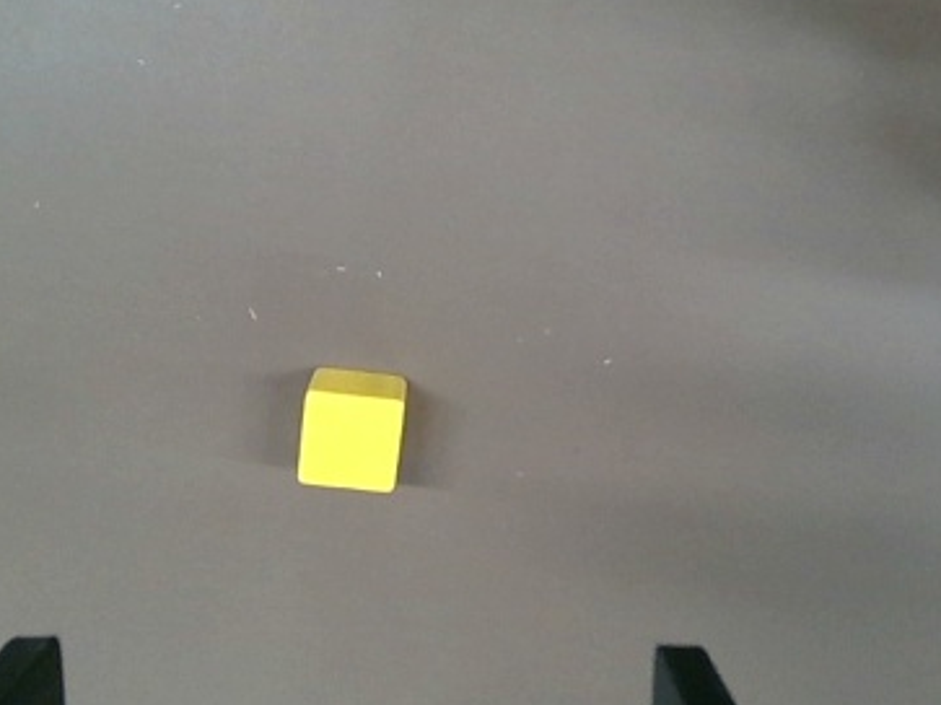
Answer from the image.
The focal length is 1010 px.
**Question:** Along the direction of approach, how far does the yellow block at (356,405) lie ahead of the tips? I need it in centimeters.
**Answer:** Approx. 33.2 cm

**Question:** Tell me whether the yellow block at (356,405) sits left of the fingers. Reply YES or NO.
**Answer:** YES

